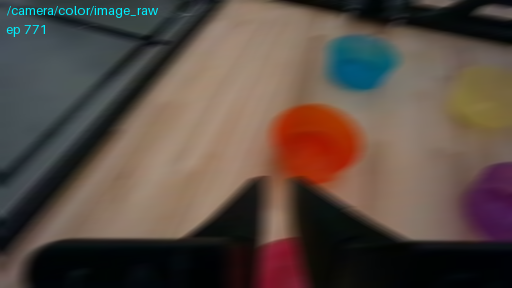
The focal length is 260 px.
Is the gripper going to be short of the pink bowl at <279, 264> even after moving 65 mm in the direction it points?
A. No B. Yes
B. Yes
